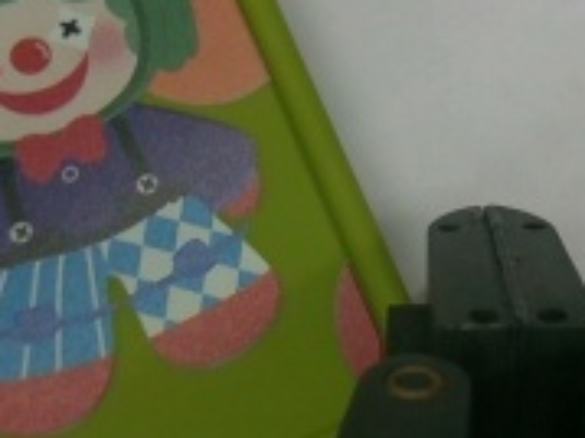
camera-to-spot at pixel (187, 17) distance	12 cm.
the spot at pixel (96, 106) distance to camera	12 cm.
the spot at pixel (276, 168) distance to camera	11 cm.
